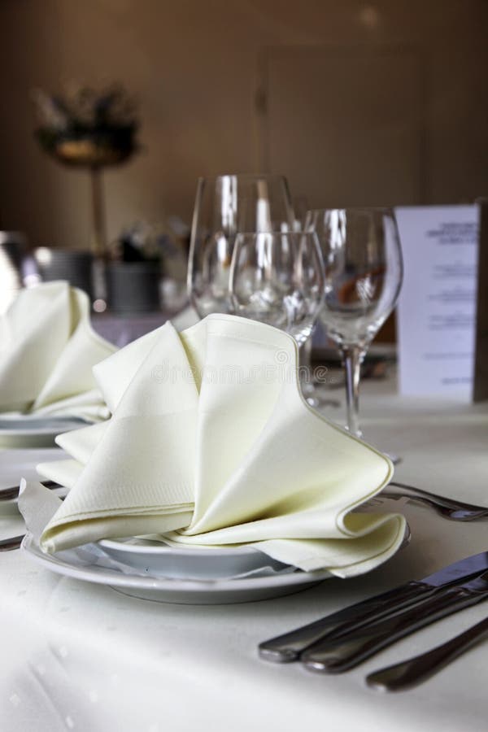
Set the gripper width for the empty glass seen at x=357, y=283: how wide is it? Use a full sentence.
A gripper closing on the empty glass seen at x=357, y=283 needs an opening of about 6.8 cm.
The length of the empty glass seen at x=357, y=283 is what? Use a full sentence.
The span of the empty glass seen at x=357, y=283 along its longest direction is 20.4 cm.
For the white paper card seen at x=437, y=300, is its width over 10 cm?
No
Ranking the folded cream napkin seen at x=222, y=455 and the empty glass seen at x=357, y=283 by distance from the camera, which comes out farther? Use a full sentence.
Of the folded cream napkin seen at x=222, y=455 and the empty glass seen at x=357, y=283, the one farther from the camera is the empty glass.
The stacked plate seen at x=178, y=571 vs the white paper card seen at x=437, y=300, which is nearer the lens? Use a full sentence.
Weighing the stacked plate seen at x=178, y=571 against the white paper card seen at x=437, y=300 for camera distance, the nearer is the stacked plate.
